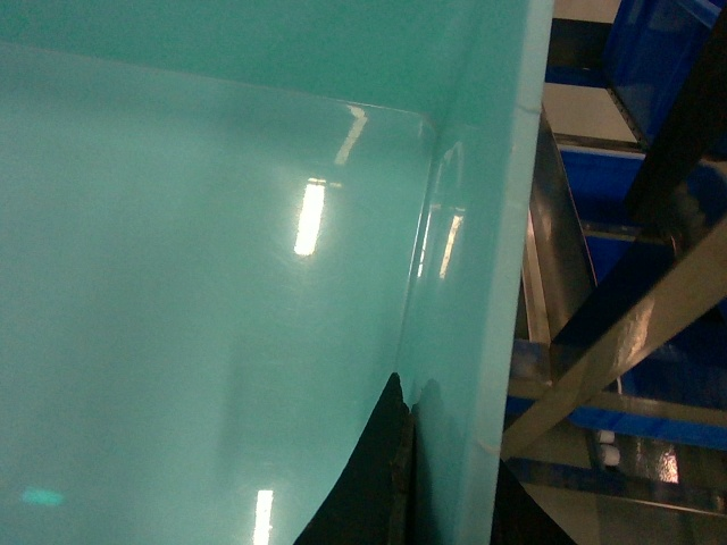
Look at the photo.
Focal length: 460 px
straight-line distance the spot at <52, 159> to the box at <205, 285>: 7.9 centimeters
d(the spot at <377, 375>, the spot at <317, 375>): 2.1 centimeters
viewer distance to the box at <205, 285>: 16.9 centimeters
